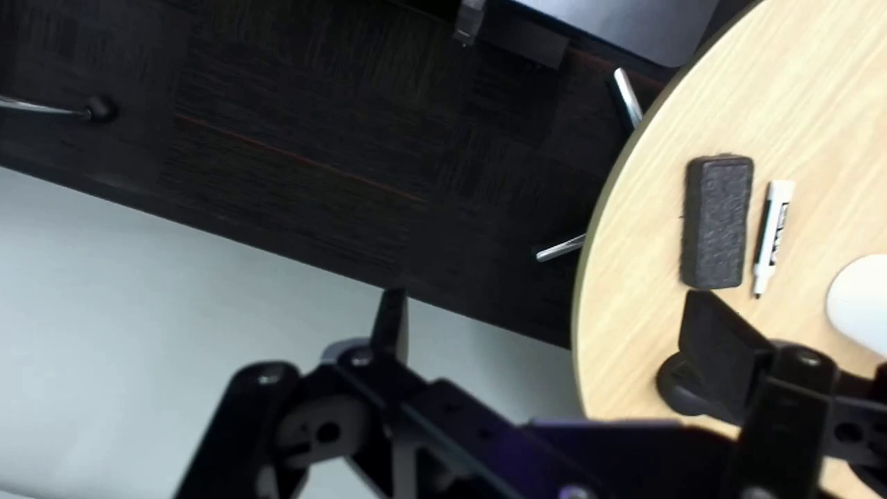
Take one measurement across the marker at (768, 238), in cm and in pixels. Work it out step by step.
Actual span ≈ 11.4 cm
Edge pixels: (754, 294), (783, 180)
Apparent span = √((783 − 754)² + (294 − 180)²) = 118 px
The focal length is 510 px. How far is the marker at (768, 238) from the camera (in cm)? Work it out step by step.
Distance from the camera = focal length × actual span ÷ apparent span = 510 × 11.4 ÷ 118 = 49.3 cm
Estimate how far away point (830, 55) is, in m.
0.460
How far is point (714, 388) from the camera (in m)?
0.139
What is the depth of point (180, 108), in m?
1.155
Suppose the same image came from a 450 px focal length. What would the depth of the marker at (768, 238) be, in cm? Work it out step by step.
Distance from the camera = focal length × actual span ÷ apparent span = 450 × 11.4 ÷ 118 = 43.5 cm
